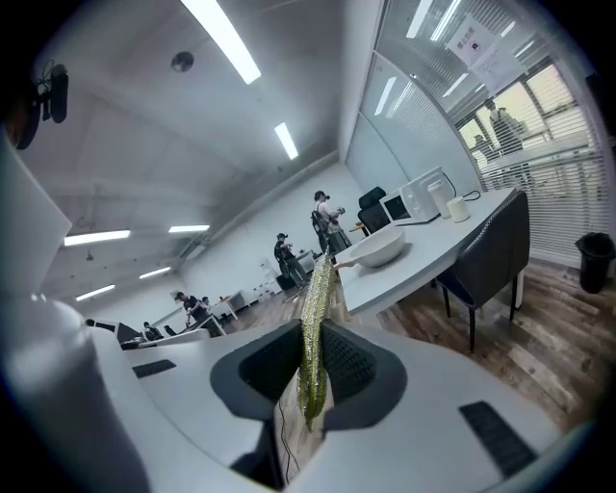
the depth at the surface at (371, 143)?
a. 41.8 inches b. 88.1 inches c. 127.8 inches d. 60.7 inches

b. 88.1 inches

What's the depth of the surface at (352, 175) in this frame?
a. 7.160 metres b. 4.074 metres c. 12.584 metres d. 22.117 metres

b. 4.074 metres

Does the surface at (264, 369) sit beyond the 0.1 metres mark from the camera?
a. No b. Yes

a. No

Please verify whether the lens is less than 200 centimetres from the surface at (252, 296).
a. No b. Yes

a. No

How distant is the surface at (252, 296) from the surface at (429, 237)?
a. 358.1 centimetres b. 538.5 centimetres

b. 538.5 centimetres

